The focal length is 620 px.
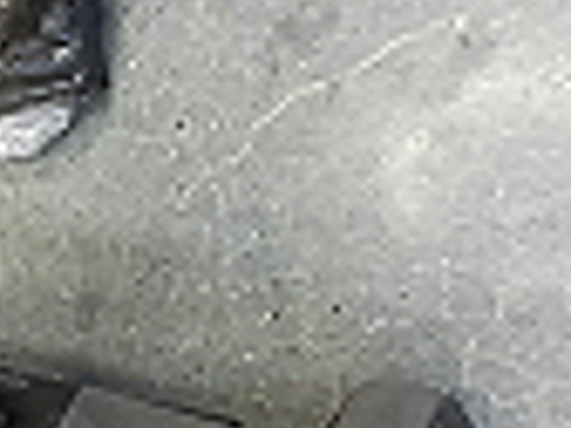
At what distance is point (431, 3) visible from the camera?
436 mm

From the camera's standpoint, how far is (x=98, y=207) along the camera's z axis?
22.65 inches

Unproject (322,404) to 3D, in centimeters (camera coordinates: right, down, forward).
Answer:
(2.8, 14.6, 47.0)

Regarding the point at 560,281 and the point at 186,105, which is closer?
the point at 560,281

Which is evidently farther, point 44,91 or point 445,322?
point 44,91

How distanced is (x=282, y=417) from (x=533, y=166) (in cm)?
26.0

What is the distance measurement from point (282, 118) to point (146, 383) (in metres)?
0.271

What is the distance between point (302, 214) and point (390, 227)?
7.0 cm

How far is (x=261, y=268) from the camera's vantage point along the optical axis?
1.625 feet

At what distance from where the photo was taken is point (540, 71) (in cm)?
40.6

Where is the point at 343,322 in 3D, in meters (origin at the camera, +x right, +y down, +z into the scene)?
(0.042, 0.081, 0.463)

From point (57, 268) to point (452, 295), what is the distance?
385 millimetres

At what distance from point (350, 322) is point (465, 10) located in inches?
8.98

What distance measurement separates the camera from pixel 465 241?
42.4cm

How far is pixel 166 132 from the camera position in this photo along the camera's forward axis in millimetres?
536

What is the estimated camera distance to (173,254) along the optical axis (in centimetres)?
53.5

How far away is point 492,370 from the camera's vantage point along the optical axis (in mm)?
415

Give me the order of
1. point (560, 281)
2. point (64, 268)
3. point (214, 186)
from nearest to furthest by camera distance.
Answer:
point (560, 281) → point (214, 186) → point (64, 268)

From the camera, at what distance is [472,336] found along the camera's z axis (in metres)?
0.421

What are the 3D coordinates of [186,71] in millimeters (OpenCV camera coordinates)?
(-85, -123, 526)

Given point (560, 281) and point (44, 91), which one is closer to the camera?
point (560, 281)

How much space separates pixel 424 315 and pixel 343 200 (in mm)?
100

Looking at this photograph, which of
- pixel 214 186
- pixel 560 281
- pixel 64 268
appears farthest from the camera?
pixel 64 268
